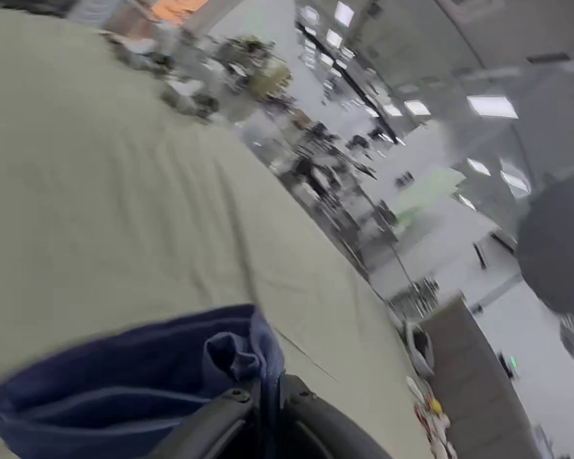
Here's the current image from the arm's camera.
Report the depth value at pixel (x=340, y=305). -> 0.778 m
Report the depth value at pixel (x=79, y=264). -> 0.222 m
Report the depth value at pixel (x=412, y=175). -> 6.035 m
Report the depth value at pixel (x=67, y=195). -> 0.255 m
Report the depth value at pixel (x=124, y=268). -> 0.268 m
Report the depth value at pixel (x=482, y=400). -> 0.810 m
